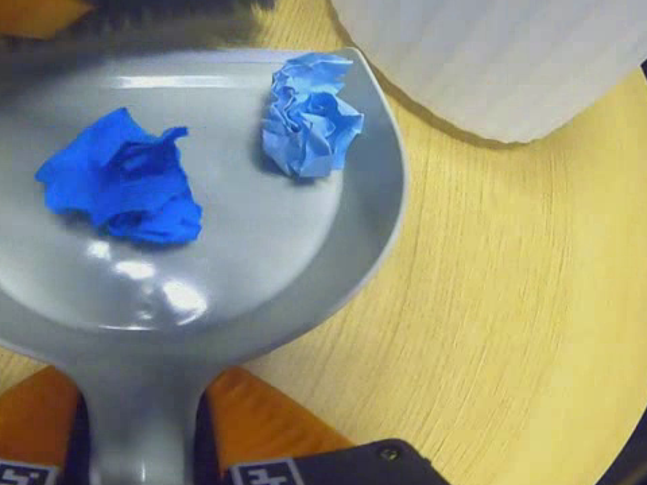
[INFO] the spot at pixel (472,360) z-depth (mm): 223
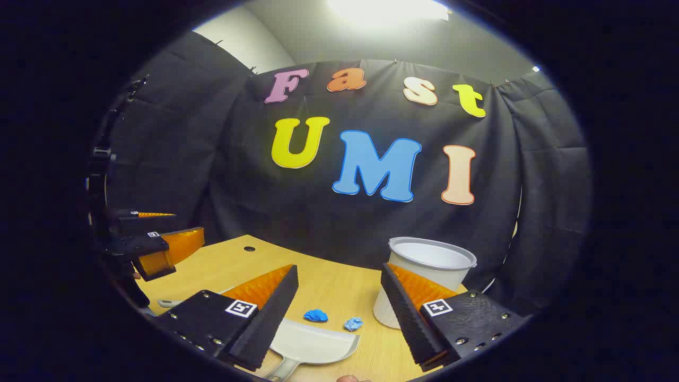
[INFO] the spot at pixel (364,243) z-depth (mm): 662
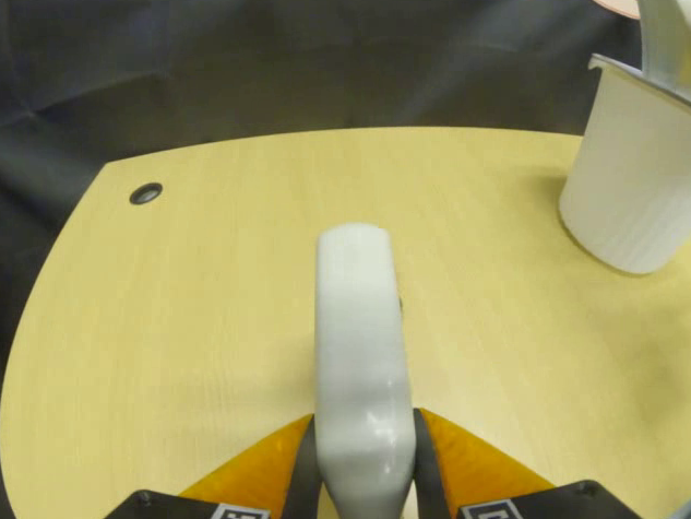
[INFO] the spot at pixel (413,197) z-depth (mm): 415
